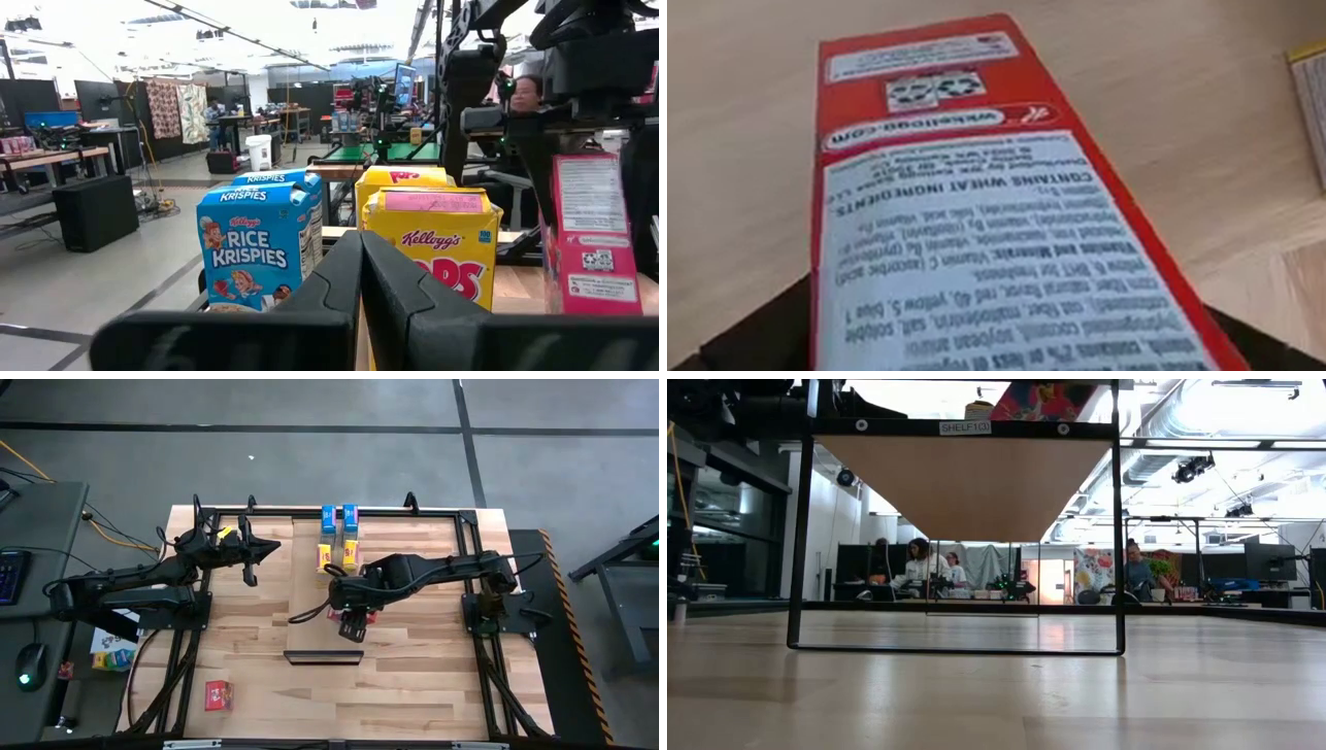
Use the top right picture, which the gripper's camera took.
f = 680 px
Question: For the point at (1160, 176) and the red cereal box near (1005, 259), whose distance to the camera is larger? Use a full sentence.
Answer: Comparing the red cereal box near (1005, 259) and the point at (1160, 176), the more distant object is the point at (1160, 176).

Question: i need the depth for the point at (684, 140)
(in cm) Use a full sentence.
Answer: The point at (684, 140) lies at roughly 19 cm from the camera.

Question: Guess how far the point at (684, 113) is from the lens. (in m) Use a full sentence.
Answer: The point at (684, 113) lies at roughly 0.19 m from the camera.

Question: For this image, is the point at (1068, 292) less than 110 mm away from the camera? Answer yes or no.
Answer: Yes.

